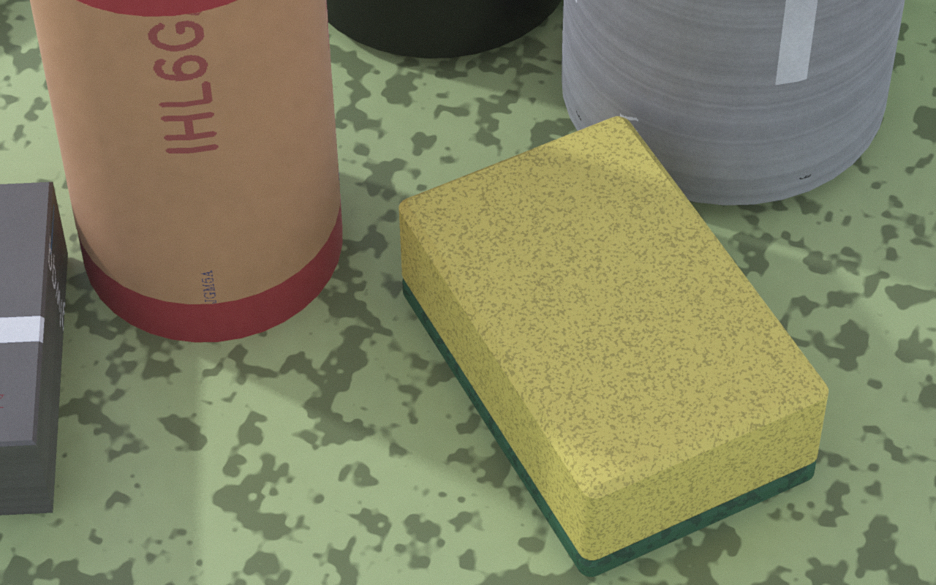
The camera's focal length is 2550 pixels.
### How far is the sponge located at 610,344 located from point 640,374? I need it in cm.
About 1.0 cm

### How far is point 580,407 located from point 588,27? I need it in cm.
About 10.4 cm

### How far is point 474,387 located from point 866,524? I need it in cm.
About 9.4 cm

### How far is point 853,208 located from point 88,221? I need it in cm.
About 18.9 cm

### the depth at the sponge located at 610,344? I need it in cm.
About 56.4 cm

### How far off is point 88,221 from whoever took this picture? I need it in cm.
About 59.2 cm

